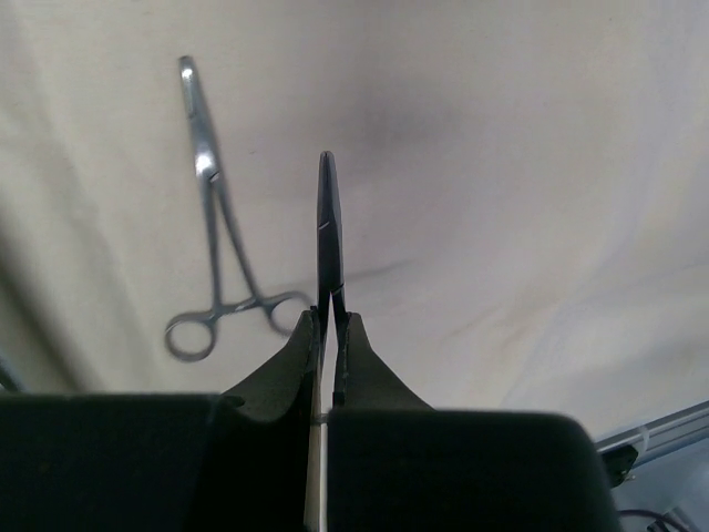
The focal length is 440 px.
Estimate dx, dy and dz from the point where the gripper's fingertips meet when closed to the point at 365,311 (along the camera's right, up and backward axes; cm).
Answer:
(1.3, -0.6, -9.2)

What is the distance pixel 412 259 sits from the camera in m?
0.23

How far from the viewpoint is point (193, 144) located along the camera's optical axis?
0.549ft

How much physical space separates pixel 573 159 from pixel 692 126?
80 millimetres

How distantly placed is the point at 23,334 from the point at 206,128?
116 millimetres

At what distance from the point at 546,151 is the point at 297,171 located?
129 millimetres

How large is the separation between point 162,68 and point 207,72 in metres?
0.01

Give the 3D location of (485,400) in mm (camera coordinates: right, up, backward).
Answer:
(101, -100, -327)

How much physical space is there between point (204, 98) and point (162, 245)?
0.212 ft

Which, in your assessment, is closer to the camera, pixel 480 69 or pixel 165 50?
pixel 165 50

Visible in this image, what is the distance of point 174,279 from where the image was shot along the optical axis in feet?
0.64

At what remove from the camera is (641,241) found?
0.929 feet

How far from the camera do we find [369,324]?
24.7 cm

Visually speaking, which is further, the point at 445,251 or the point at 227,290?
the point at 445,251

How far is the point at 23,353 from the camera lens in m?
0.18

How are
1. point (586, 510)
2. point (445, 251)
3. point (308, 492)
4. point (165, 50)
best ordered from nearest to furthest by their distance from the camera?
point (586, 510)
point (308, 492)
point (165, 50)
point (445, 251)

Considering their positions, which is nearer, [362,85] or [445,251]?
[362,85]

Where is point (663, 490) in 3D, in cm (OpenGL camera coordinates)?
(42.8, -30.5, -59.2)

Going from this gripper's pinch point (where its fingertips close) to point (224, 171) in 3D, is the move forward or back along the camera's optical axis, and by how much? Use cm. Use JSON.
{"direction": "forward", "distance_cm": 2.7}

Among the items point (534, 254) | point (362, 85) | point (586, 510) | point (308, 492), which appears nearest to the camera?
point (586, 510)

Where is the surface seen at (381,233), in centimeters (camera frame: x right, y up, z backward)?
(1.4, 1.8, -21.7)

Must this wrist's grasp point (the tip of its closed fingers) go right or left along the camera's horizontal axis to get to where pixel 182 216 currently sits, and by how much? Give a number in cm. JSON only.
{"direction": "left", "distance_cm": 6.6}

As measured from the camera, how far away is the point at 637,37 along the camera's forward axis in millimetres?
201

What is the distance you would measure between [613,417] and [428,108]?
1.247 feet

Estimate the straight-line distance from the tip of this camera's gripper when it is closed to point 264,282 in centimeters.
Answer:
7.3

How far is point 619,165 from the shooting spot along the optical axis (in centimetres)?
24.1

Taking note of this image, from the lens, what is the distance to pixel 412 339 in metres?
0.27
